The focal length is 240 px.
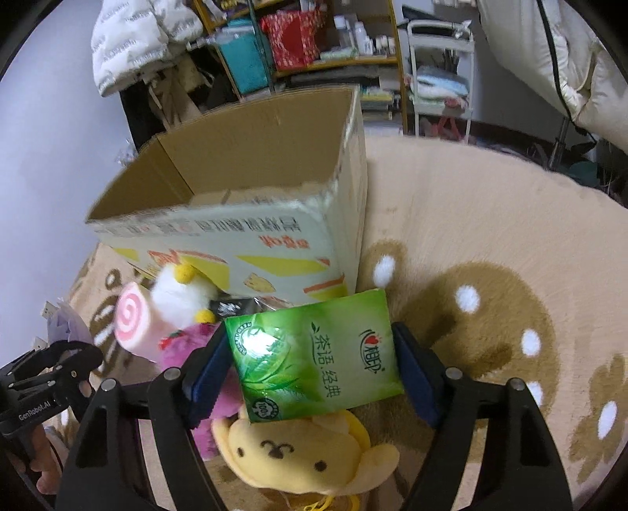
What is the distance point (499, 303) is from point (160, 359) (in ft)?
0.796

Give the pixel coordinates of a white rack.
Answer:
(440,66)

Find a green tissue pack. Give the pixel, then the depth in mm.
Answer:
(317, 353), 95 mm

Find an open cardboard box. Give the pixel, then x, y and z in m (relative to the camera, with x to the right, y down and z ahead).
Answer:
[251,236], at (-0.030, -0.012, 0.117)

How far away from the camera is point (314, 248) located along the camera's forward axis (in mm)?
117

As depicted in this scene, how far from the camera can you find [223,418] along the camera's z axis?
125 millimetres

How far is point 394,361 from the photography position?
0.310ft

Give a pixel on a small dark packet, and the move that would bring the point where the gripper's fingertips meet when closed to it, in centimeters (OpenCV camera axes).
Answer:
(230, 306), offset (-6.6, 0.0, 5.4)

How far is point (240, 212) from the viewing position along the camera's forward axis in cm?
10.2

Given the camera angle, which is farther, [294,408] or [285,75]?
[285,75]

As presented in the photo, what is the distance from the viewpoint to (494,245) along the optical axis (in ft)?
0.562

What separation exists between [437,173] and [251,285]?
0.230 m

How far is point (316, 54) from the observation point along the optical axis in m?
0.667

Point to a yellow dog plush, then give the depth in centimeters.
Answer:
[298, 451], 9.9 centimeters

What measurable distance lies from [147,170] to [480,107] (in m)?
1.275

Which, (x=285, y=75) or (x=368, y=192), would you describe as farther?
(x=285, y=75)

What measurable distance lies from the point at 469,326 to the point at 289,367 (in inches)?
5.29

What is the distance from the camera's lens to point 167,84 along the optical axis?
26.78 inches

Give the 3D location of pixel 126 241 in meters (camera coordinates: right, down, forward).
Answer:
(-0.161, -0.017, 0.163)

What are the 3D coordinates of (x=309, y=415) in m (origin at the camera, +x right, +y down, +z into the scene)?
(-0.002, 0.067, 0.089)

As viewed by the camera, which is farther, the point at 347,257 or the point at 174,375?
the point at 347,257

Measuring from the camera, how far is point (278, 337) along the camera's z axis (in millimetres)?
97
